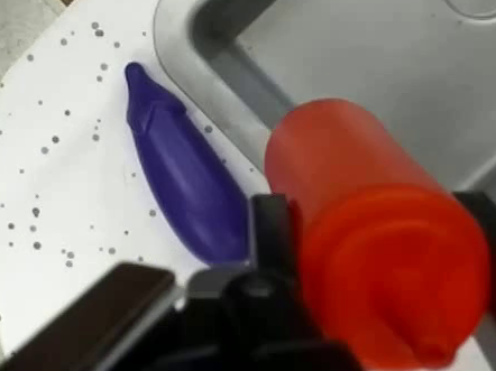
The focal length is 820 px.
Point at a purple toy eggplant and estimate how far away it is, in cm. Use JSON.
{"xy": [198, 193], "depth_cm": 30.8}
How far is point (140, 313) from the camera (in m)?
0.114
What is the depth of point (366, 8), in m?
0.373
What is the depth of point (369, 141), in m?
0.171
